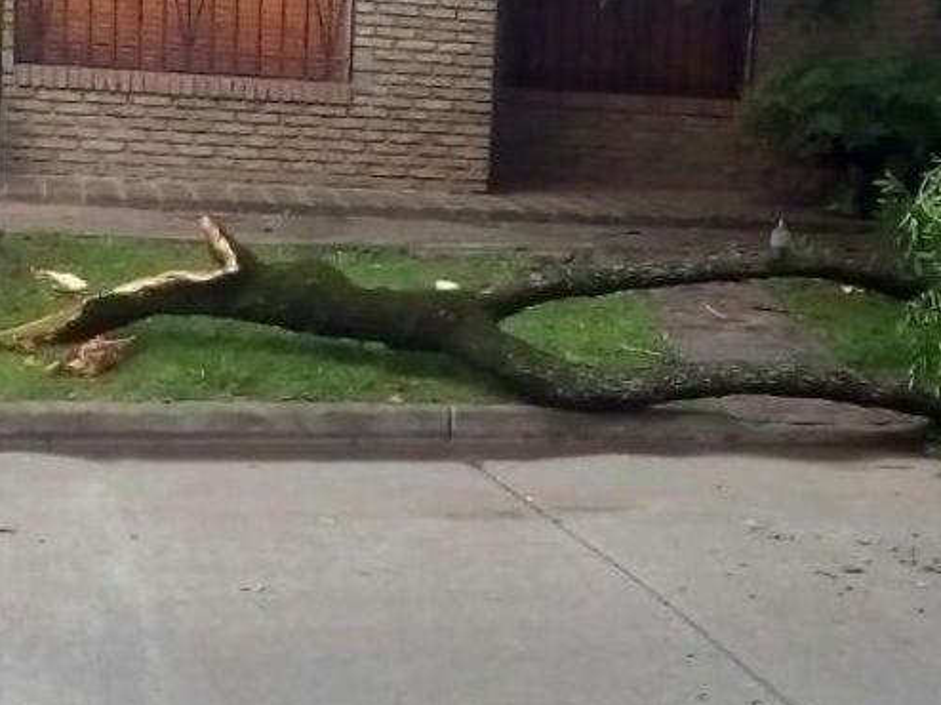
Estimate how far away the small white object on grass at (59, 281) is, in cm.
980.5
